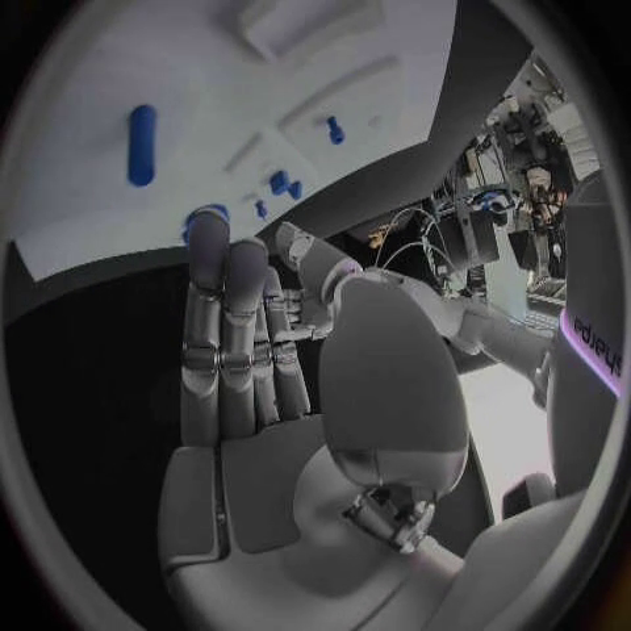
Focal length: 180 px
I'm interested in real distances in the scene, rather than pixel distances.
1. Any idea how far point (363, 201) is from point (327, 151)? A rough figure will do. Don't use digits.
Twenty-eight centimetres
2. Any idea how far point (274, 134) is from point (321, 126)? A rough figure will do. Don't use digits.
Five centimetres
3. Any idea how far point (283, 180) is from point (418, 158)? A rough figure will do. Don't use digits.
Twenty-six centimetres
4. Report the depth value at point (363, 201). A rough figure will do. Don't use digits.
Forty-two centimetres
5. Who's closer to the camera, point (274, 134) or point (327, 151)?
Point (274, 134)
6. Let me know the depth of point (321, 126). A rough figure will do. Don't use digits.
Fourteen centimetres
